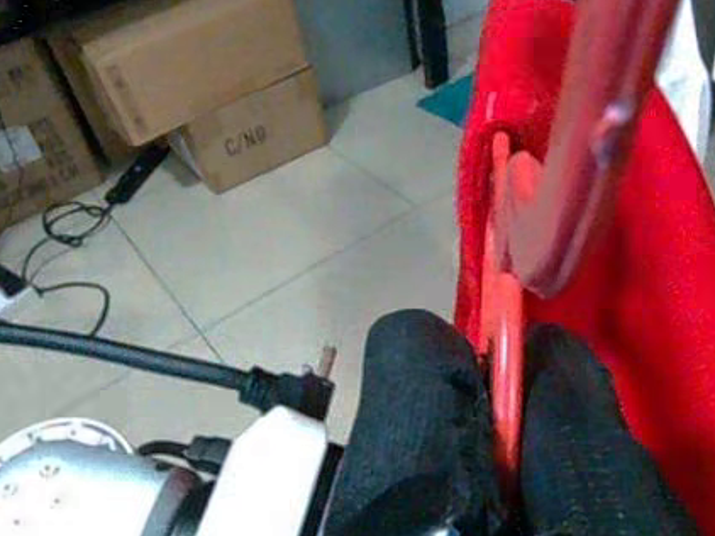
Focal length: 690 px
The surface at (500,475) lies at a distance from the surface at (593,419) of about 0.01 m.
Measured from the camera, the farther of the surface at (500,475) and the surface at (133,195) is the surface at (133,195).
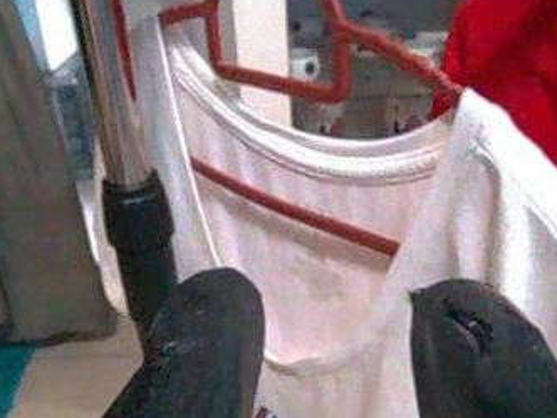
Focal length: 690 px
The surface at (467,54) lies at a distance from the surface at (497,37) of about 0.02 m.
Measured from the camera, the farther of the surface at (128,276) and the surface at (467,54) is the surface at (467,54).
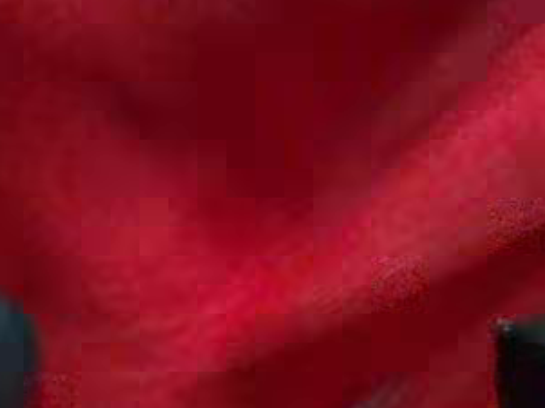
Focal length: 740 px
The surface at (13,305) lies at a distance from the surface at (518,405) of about 0.06 m.
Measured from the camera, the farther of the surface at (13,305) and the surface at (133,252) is the surface at (133,252).
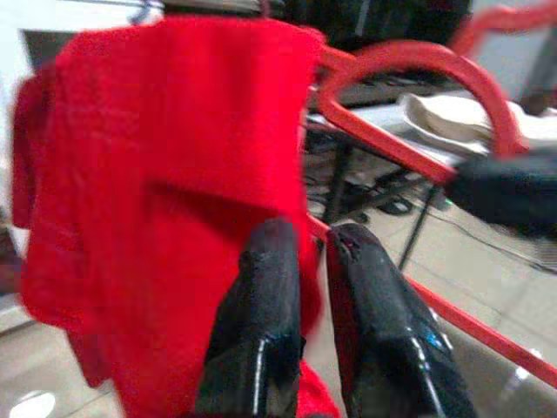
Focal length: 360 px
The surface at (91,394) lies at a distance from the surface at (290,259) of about 0.97 m.
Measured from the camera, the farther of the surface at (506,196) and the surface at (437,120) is the surface at (437,120).
